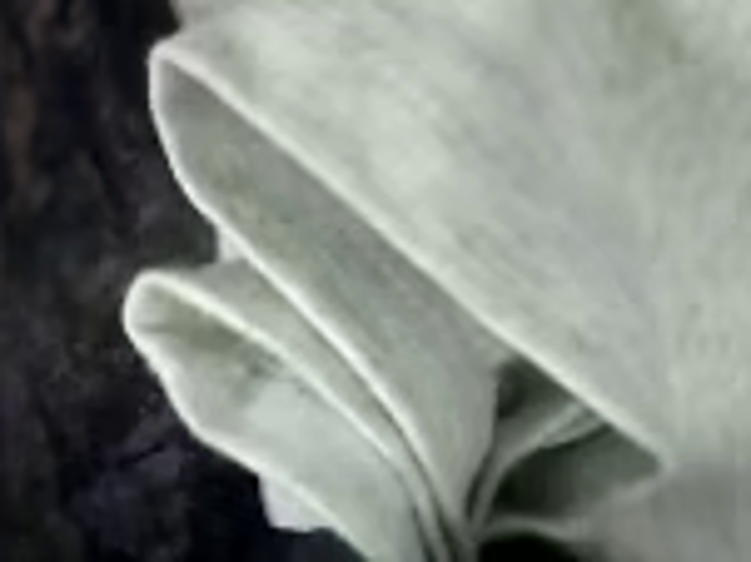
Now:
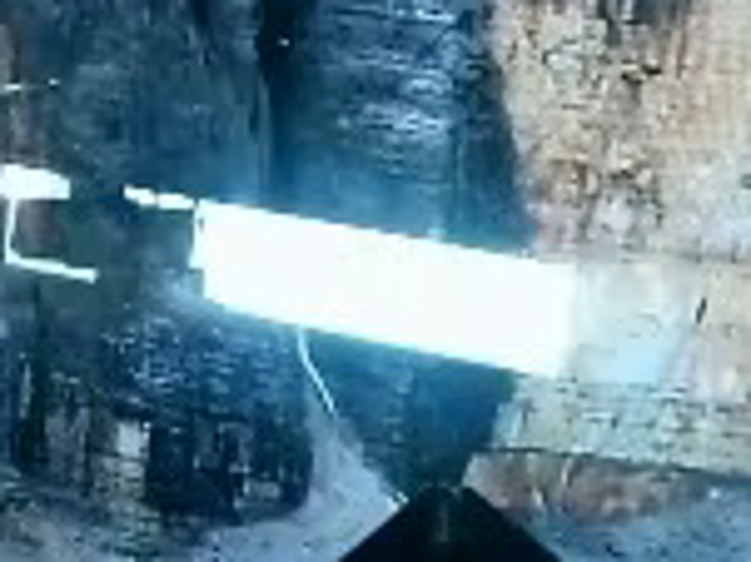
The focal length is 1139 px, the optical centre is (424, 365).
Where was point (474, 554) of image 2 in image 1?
on the gripper
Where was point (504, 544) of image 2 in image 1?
on the gripper
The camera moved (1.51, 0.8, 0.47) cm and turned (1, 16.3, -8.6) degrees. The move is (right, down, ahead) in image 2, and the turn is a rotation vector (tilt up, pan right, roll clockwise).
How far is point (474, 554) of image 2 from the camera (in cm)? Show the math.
In image 1: it moves with the camera, so can't triangulate
Estimated depth ≈ 17.2 cm
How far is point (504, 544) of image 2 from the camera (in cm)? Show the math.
In image 1: it moves with the camera, so can't triangulate
Estimated depth ≈ 16.9 cm
